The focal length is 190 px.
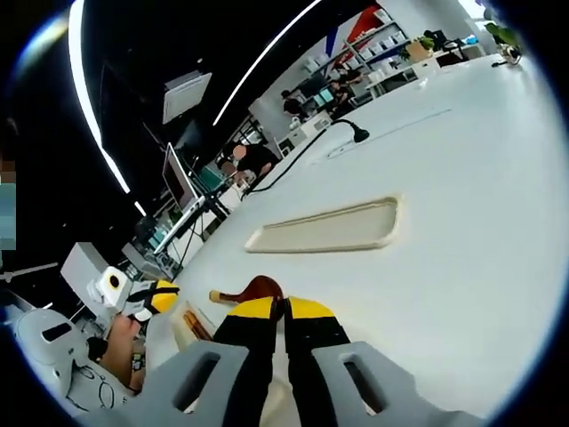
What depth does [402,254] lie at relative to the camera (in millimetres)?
108

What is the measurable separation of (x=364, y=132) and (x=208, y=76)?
3.368 m

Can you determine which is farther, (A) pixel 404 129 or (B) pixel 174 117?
(B) pixel 174 117

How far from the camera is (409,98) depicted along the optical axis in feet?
1.194

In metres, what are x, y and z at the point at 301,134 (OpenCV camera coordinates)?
(0.370, -1.425, 3.193)

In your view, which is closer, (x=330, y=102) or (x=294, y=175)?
(x=294, y=175)

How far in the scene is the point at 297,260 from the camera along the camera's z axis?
19.2cm

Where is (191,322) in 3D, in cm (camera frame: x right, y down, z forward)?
(-12.3, 15.0, 20.5)

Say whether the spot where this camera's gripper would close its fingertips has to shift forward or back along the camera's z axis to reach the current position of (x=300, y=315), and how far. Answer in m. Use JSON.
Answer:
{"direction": "back", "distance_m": 0.046}

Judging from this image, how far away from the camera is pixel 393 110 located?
0.372m

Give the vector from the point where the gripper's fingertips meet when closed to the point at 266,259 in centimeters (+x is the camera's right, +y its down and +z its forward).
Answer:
(-3.1, 0.4, 11.1)

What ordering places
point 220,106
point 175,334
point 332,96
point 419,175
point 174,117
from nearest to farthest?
1. point 419,175
2. point 175,334
3. point 174,117
4. point 332,96
5. point 220,106

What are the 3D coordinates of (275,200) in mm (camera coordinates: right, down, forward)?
(-14, -29, 424)

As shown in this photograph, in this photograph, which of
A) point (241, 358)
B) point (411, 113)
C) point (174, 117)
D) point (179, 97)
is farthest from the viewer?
point (174, 117)

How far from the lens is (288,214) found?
0.308 m

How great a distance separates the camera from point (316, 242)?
19.2cm

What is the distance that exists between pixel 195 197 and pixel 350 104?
411.1 cm

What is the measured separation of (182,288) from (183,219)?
251 mm

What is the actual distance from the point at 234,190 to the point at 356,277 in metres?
2.051

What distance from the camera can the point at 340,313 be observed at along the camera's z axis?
10.8 cm

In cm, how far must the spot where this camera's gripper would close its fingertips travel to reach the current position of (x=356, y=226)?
8.3

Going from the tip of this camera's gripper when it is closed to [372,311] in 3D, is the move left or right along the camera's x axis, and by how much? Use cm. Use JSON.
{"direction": "right", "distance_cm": 4.3}

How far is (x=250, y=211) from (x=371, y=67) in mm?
4864

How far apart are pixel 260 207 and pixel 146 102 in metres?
3.336

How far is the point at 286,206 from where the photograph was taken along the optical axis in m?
0.344

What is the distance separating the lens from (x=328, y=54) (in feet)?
11.318

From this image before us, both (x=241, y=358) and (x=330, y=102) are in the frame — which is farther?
(x=330, y=102)
